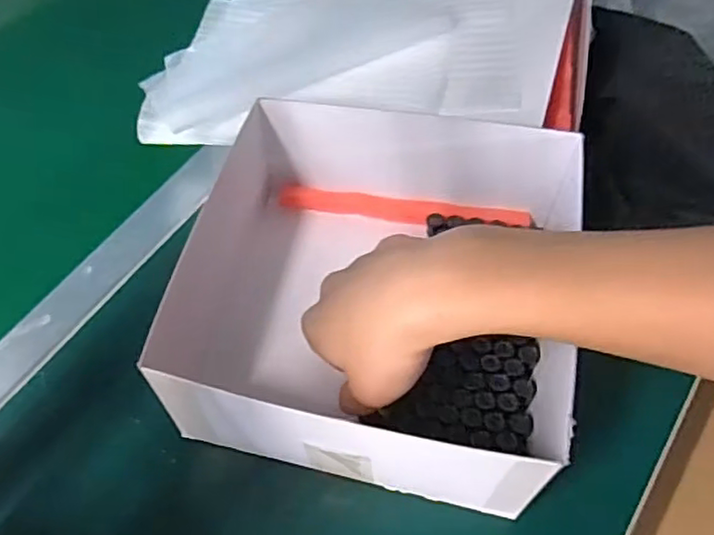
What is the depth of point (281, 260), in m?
0.324
